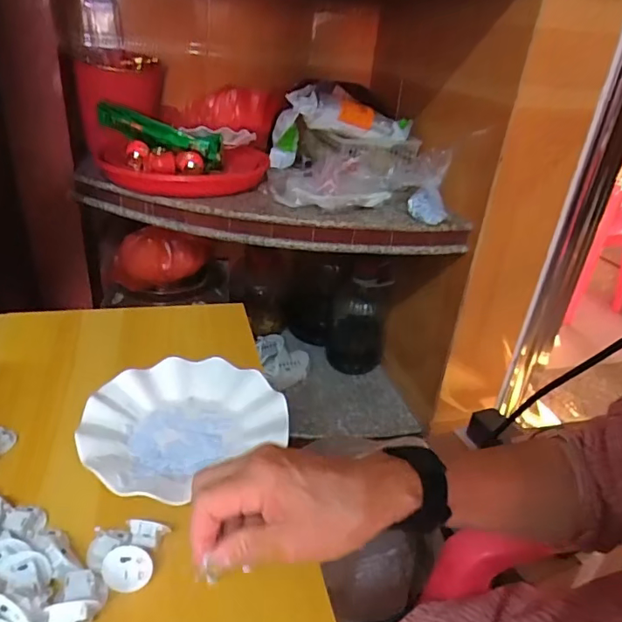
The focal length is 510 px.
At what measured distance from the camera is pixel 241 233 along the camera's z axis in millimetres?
961

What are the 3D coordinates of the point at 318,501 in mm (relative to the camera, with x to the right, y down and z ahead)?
(4, 112, 297)

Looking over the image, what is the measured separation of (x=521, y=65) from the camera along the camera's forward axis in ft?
3.278

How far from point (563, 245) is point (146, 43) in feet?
3.580

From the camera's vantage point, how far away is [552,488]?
1.198 feet

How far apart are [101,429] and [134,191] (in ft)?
2.174

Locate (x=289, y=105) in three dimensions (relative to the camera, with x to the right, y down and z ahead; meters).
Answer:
(-0.050, -0.478, 1.177)

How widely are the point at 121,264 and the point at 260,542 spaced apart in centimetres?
89.9

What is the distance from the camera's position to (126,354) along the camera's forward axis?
69.7cm

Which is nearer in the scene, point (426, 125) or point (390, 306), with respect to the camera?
point (426, 125)

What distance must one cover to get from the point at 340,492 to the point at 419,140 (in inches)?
36.68

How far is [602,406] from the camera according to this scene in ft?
4.643

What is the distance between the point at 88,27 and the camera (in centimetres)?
125.2

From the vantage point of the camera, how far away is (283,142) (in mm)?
1227

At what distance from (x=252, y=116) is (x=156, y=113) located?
283 millimetres

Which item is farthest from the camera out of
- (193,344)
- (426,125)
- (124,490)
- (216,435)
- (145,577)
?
(426,125)

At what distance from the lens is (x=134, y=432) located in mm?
474

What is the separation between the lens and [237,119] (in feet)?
4.215

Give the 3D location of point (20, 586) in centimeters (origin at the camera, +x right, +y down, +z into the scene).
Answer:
(-18.4, 17.5, 32.2)

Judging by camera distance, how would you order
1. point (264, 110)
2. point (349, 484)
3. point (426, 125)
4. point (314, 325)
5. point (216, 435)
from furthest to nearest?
point (314, 325), point (264, 110), point (426, 125), point (216, 435), point (349, 484)

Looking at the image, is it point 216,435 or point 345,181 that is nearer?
point 216,435

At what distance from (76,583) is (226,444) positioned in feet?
0.546

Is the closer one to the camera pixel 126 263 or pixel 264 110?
pixel 126 263
